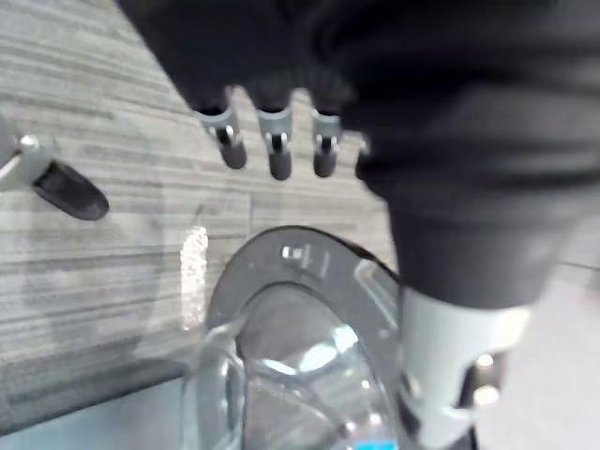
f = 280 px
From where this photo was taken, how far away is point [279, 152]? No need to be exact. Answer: Depth: 17 centimeters.
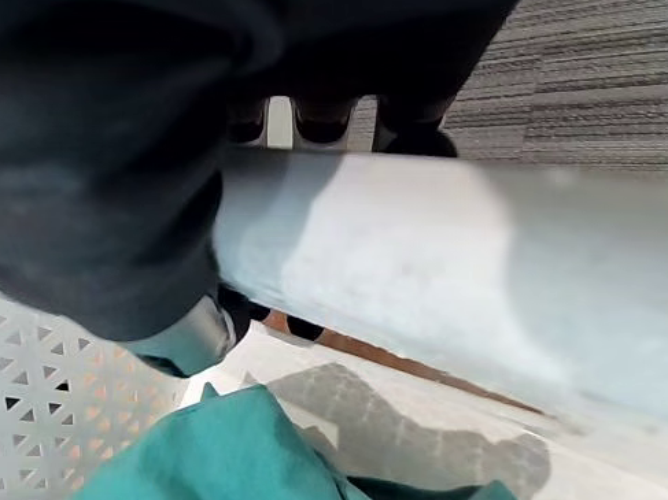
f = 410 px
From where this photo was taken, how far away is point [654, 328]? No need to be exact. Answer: Depth: 5 centimeters.
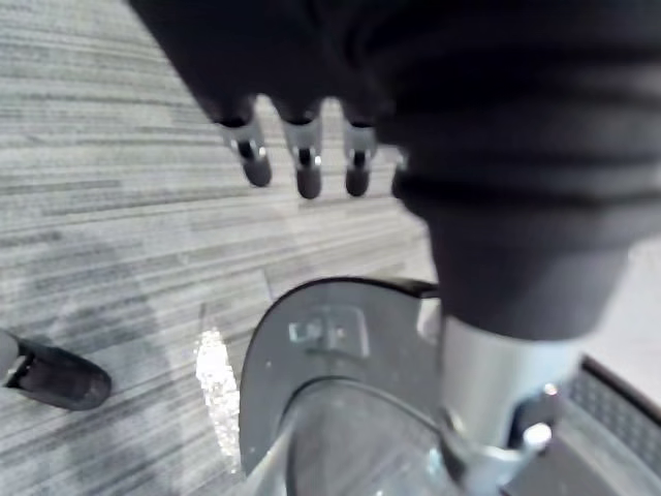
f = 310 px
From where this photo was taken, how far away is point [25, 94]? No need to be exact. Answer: Depth: 45 centimeters.
